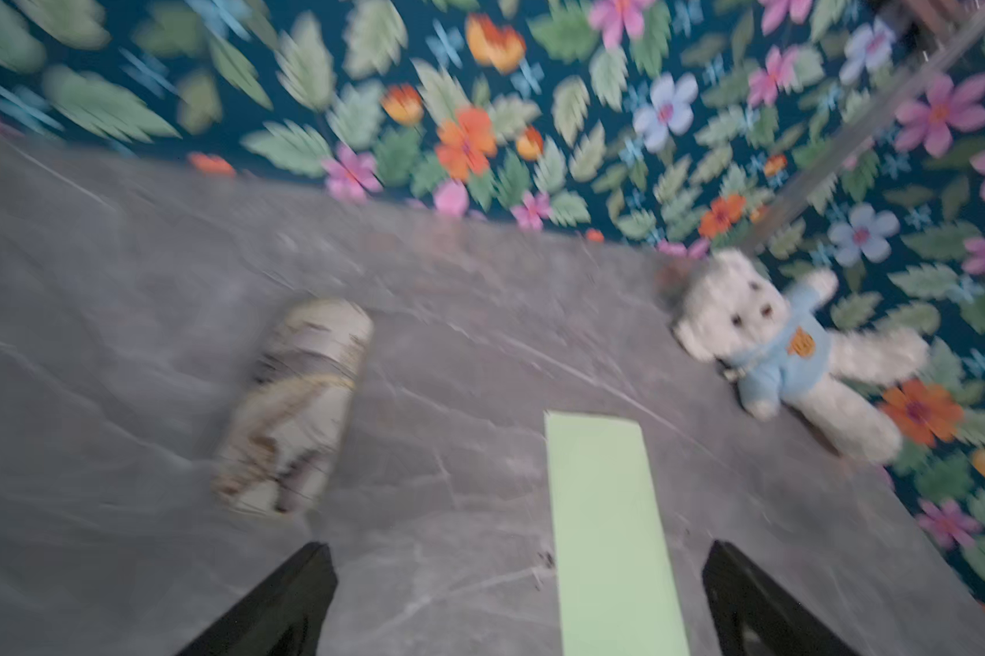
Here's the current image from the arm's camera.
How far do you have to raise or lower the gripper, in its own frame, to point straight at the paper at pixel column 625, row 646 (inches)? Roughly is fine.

down by 9

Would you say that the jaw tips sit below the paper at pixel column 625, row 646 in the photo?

no

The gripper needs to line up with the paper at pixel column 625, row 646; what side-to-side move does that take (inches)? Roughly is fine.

right by 3

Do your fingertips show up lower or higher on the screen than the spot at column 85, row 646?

higher

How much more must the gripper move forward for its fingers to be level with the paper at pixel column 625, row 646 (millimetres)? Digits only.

95

